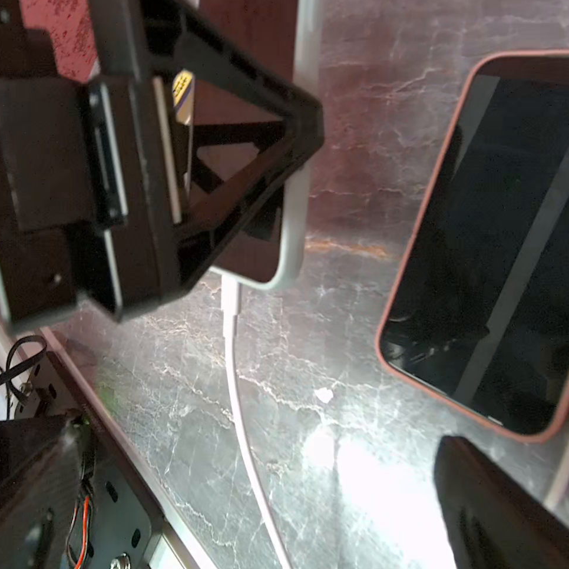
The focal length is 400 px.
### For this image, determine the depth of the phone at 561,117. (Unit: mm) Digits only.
170

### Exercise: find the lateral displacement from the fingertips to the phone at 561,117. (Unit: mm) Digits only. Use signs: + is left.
-133

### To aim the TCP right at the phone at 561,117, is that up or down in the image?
up

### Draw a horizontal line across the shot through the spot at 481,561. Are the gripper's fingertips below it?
no

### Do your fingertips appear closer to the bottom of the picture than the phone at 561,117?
yes

